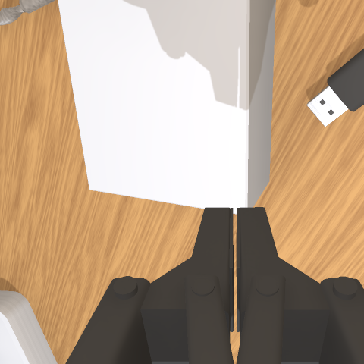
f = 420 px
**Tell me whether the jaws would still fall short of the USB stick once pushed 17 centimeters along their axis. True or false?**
false

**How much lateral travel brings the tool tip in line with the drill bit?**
For the drill bit: 11.4 centimeters left.

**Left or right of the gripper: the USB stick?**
Hmm, right.

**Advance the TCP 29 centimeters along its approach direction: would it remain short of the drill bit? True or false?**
false

